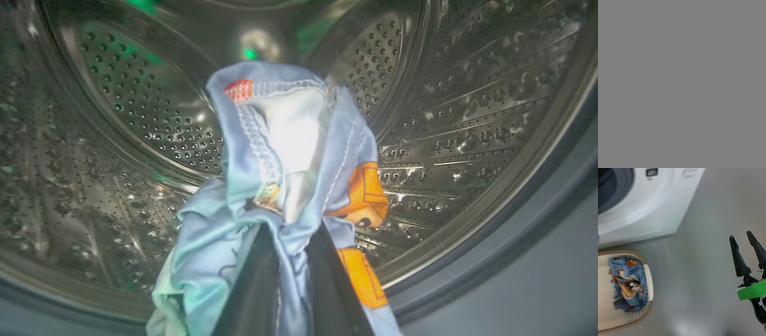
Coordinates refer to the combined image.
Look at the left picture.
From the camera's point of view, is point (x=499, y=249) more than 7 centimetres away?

Yes

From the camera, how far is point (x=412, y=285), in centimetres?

20.6 centimetres

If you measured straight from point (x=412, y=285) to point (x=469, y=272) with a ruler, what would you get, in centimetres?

4.9 centimetres

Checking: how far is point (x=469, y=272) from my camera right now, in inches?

7.1 inches

